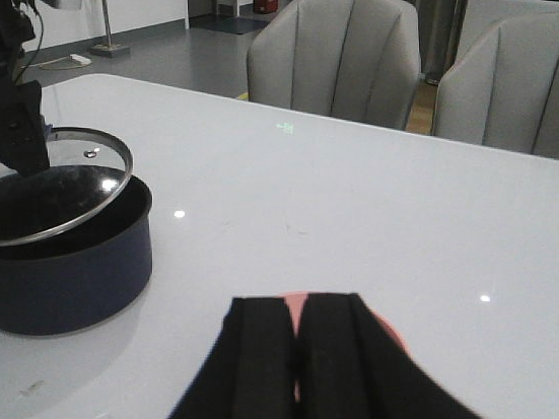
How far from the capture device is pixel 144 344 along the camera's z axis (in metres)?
0.42

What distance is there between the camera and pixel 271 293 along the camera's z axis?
0.48m

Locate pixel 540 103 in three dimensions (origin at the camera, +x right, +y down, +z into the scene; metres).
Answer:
(0.573, -0.232, 1.084)

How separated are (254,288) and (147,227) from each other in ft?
0.38

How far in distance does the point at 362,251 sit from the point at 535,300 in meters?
0.17

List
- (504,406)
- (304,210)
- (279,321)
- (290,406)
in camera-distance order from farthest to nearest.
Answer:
(304,210) > (504,406) > (279,321) > (290,406)

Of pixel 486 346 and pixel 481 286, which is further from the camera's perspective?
pixel 481 286

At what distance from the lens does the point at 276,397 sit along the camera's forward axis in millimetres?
73

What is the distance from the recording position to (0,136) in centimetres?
36.6

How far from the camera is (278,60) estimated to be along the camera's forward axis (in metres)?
1.28

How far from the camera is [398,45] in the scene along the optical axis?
1159mm

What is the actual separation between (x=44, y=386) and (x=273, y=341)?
1.192ft

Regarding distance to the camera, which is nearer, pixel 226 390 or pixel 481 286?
pixel 226 390

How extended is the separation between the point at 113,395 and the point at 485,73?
1008mm

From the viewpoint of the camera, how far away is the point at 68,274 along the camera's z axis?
1.294 ft

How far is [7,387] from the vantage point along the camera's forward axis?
15.14 inches

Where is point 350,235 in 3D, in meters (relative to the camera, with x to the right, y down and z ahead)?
(0.082, 0.030, 0.570)

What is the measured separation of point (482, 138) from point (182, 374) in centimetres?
95.8

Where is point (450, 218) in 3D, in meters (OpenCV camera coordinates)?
(0.210, 0.011, 0.606)

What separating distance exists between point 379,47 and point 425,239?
30.48 inches

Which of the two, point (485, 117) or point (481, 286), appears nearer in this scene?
point (481, 286)

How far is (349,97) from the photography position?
1.29 metres

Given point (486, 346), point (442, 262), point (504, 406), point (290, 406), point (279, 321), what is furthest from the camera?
point (442, 262)
